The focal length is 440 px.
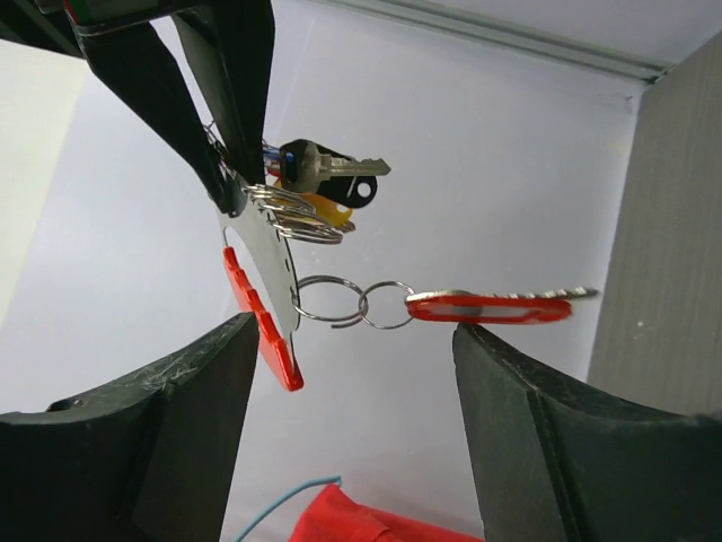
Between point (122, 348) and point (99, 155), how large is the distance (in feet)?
1.09

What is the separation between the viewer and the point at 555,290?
716 millimetres

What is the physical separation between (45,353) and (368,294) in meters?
0.54

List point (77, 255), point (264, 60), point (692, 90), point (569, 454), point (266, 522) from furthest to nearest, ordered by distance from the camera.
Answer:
1. point (77, 255)
2. point (266, 522)
3. point (692, 90)
4. point (264, 60)
5. point (569, 454)

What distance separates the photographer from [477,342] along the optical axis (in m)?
0.12

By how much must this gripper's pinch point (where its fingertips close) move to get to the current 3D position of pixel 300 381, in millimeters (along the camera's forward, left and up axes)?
(17, 21, -24)

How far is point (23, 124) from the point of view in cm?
77.0

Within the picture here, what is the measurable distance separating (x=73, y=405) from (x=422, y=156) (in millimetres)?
723

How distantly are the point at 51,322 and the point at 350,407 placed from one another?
510 mm

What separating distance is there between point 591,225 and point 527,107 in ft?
0.74

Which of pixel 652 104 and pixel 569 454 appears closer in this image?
pixel 569 454

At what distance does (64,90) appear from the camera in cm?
77.7

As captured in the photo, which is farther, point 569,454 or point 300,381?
point 300,381

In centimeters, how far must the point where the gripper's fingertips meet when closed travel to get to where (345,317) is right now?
56.5

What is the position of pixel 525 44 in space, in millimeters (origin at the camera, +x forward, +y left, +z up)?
(744, -278, 388)

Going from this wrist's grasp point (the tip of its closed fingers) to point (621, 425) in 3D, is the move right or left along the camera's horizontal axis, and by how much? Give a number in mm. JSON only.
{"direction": "right", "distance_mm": 35}

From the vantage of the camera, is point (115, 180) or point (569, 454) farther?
point (115, 180)

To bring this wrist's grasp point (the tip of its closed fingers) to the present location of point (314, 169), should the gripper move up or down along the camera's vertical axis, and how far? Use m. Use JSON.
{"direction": "up", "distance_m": 0.062}

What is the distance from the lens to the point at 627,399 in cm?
56.0

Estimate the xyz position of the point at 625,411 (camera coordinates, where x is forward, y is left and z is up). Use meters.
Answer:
(0.070, -0.042, -0.022)

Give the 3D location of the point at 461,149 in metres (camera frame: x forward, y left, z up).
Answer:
(0.744, -0.170, 0.208)

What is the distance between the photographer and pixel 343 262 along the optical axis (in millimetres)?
725

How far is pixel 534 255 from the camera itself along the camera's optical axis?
2.370 feet

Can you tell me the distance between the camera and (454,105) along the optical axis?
75.3 cm

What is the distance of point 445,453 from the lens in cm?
68.9

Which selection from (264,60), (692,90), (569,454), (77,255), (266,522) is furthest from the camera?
(77,255)

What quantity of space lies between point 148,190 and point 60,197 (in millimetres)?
153
